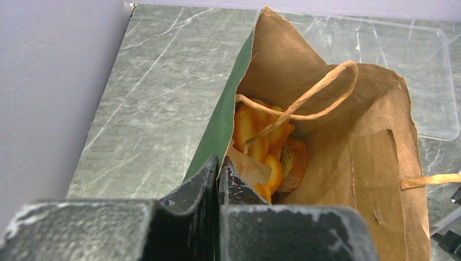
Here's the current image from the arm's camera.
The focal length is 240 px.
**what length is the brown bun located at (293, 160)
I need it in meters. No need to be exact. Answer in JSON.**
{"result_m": 0.06}

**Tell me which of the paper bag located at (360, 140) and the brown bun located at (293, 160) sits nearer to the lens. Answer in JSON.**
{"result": "paper bag"}

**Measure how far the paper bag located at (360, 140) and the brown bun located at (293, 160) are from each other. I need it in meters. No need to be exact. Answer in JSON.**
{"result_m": 0.07}

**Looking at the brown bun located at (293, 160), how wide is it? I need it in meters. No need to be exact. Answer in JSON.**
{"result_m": 0.03}

